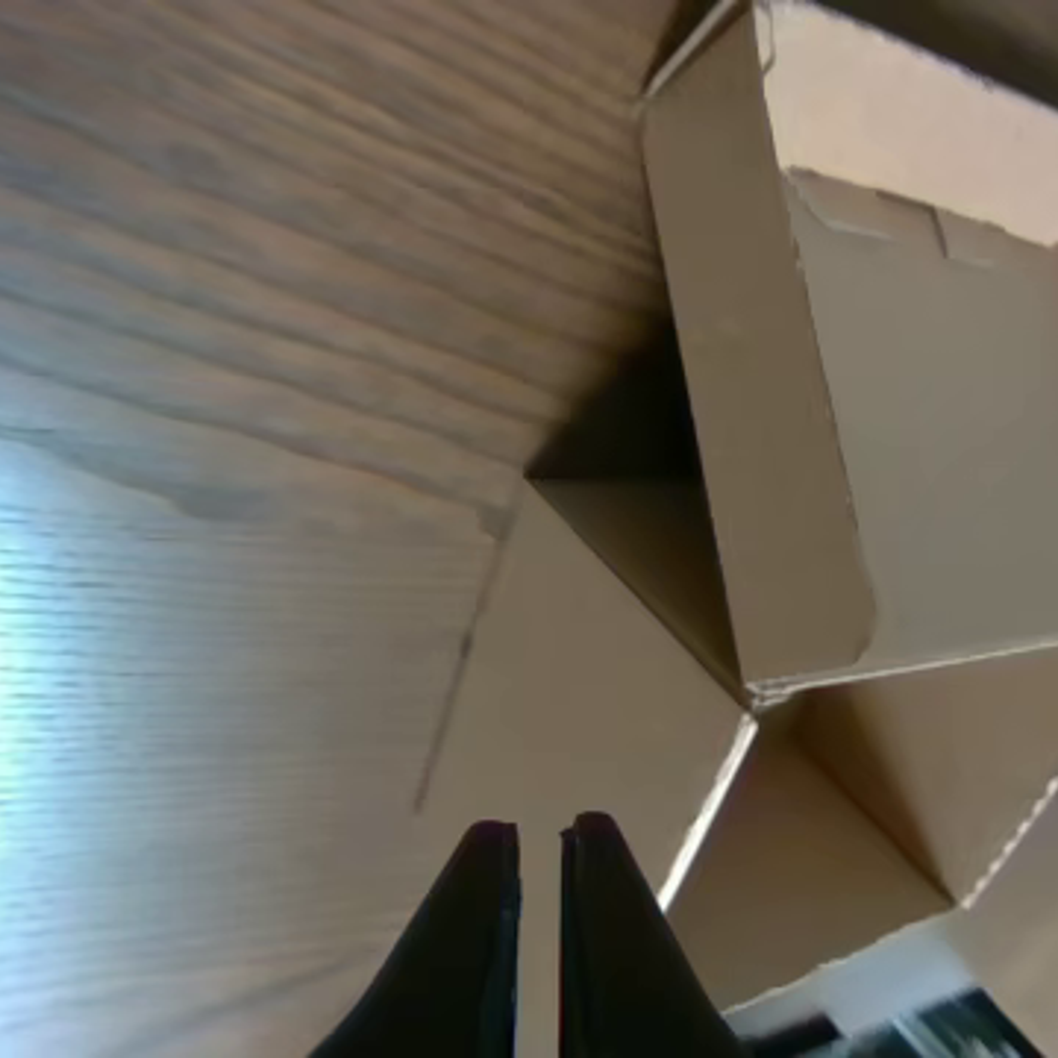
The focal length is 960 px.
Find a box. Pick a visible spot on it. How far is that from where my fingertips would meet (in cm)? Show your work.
Where the fingertips would meet: pixel (522, 868), depth ≈ 9.5 cm
Box: pixel (806, 659), depth ≈ 18.2 cm
Forward = object depth − fingertip depth = 18.2 − 9.5 = 8.7 cm
Right of the fingertips ≈ 5.3 cm
Down from the fingertips ≈ -0.9 cm
Total distance = √(forward² + right² + down²) = √(8.7² + 5.3² + (-0.9)²) = 10.2 cm
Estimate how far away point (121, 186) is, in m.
0.176
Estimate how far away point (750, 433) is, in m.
0.194
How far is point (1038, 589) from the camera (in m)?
0.262
